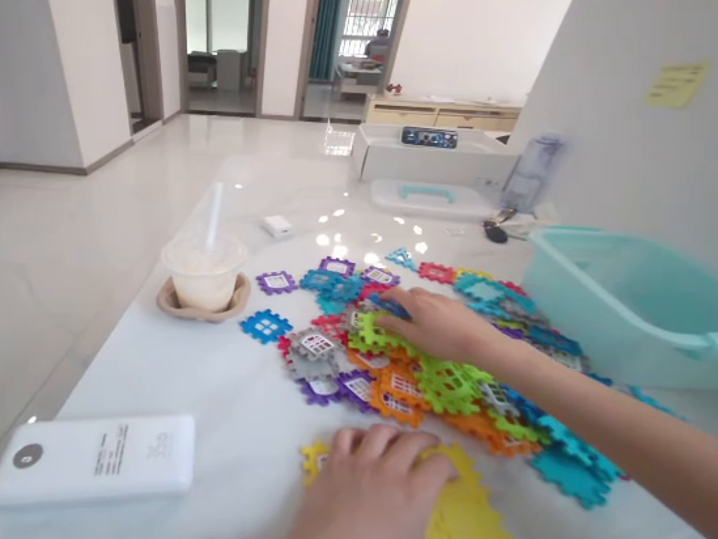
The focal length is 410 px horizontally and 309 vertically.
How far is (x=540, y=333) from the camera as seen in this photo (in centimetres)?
58.8

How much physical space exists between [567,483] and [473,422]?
8.3 cm

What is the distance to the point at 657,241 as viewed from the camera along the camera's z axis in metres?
0.646

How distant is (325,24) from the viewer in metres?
5.478

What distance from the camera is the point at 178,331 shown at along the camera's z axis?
1.649 ft

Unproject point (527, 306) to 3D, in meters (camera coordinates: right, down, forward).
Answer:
(0.216, 0.055, 0.642)

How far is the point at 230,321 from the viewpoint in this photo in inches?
20.90

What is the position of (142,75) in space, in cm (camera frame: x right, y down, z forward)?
(-210.4, -249.1, 324.6)

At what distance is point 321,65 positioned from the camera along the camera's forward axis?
668.0cm

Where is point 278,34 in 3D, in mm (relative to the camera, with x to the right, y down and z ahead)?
(-683, -2894, 3228)

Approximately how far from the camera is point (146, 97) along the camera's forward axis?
346.1 centimetres

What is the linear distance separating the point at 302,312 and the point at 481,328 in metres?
0.219

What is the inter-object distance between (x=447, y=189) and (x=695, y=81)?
47.0cm

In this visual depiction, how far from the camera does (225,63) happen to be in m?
5.564

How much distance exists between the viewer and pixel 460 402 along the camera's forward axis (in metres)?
0.478

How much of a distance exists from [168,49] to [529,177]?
398.9 cm
